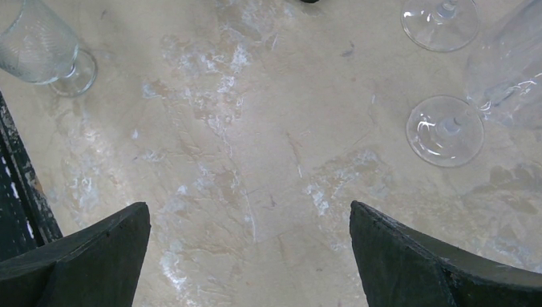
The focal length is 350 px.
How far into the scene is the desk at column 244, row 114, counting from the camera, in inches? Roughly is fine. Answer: 13 inches
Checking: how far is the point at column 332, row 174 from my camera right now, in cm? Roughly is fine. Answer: 32 centimetres
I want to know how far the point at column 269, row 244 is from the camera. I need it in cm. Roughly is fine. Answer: 31 centimetres
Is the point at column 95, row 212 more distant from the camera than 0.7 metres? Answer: No
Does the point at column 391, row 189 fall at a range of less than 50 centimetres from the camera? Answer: Yes
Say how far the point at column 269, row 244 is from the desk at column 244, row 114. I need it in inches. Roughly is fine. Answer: 5 inches
